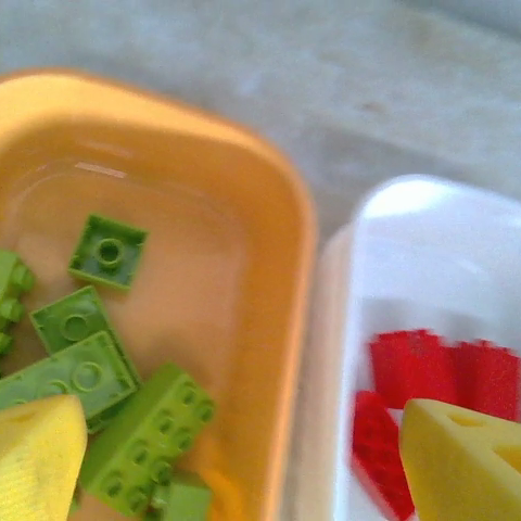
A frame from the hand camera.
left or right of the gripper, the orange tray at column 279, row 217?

Right

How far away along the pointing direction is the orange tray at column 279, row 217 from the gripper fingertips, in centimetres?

13.8 cm

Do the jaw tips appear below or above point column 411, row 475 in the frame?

Above

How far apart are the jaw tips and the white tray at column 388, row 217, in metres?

0.194 m

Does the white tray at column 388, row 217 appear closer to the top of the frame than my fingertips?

Yes

